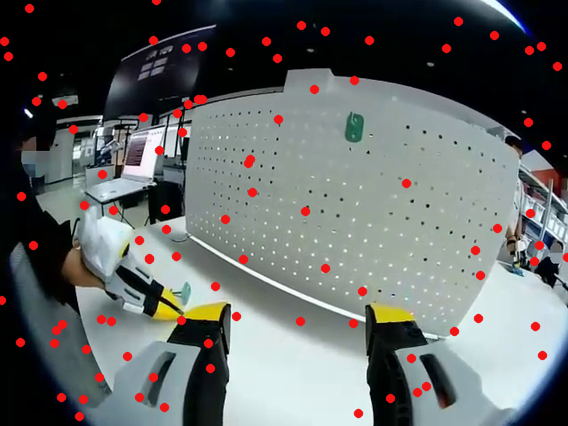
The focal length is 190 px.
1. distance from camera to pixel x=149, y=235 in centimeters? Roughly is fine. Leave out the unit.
44
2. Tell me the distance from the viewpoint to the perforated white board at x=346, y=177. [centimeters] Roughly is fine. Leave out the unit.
27
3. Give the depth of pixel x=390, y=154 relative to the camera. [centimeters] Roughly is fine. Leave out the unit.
23
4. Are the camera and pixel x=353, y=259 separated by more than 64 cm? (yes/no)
no
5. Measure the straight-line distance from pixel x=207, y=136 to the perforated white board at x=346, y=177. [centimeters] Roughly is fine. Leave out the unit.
34
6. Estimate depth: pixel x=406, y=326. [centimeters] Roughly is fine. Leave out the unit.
7
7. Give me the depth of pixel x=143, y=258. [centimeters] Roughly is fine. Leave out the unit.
34
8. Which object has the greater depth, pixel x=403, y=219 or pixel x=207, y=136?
pixel x=207, y=136
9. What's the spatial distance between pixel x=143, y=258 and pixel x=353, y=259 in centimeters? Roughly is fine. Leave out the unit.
46
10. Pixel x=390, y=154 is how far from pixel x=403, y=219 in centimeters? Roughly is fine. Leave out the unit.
9
